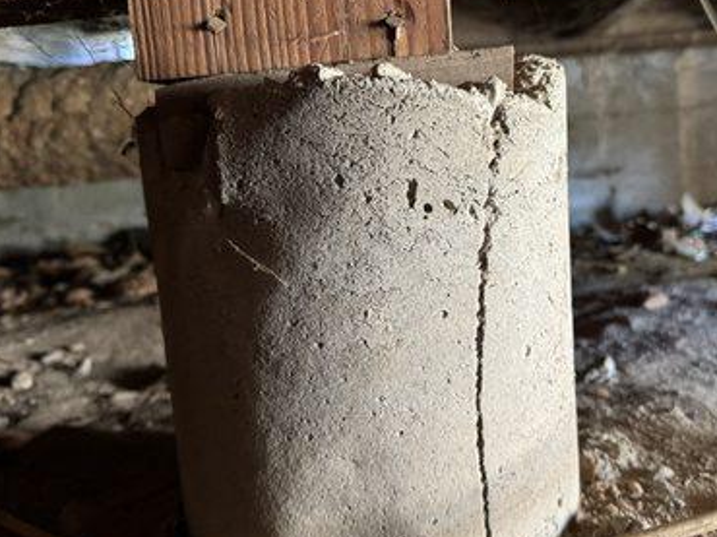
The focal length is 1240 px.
I'd like the distance from the camera to the vertical crack in concrete seen at (479,332).
Answer:
approx. 584 mm
Need to know the nearer one: point (342,43) or point (659,90).
Answer:
point (342,43)
So how far away from us is the wooden shim seen at (415,68) in this picture?
Answer:
approx. 551 mm
Let me know the depth of the plywood shim block seen at (289,14).
Answer:
approx. 533 mm
Report the depth value at point (72,126).
Answer:
approx. 1343 mm
